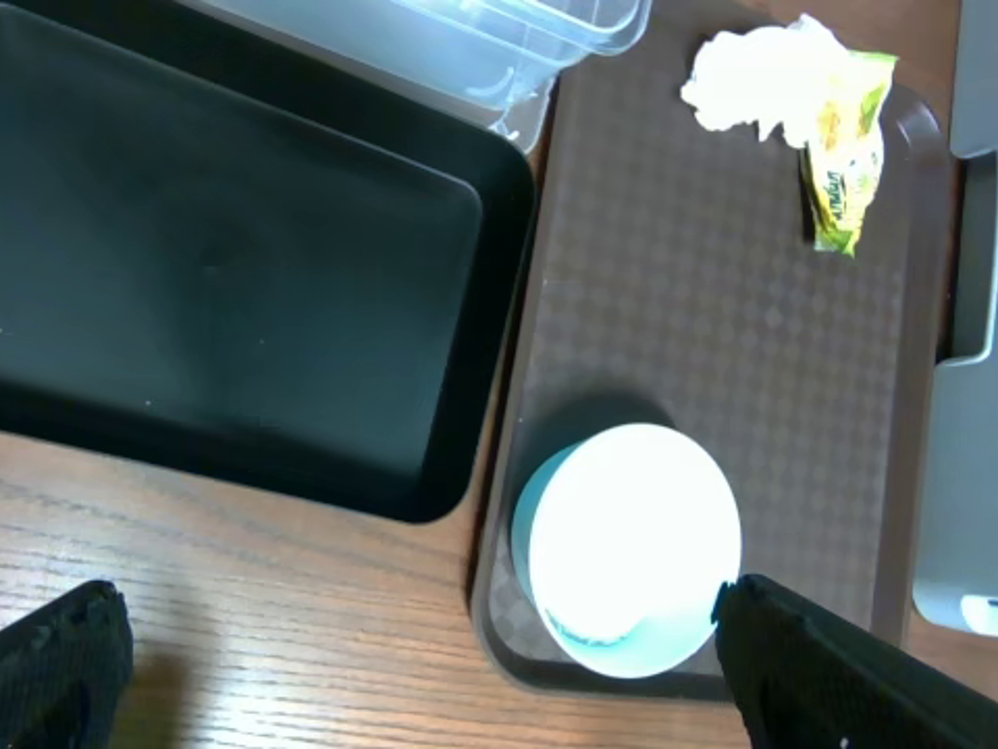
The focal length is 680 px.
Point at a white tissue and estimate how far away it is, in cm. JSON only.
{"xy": [762, 71], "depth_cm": 39.1}
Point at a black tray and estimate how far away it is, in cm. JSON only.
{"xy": [152, 250], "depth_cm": 30.4}
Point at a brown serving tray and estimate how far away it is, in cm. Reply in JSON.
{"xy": [726, 333], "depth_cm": 40.4}
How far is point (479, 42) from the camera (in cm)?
29.4
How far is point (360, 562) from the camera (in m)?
0.32
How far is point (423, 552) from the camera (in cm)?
33.4
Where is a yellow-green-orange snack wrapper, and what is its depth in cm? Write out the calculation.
Pixel: (845, 148)
Edge pixels: (832, 250), (856, 52)
Apparent span = √((856 - 832)² + (250 - 52)²) = 199 px
Real span ≈ 11.9 cm
Distance = focal length × real span / apparent span = 680 × 11.9 / 199 = 40.7 cm
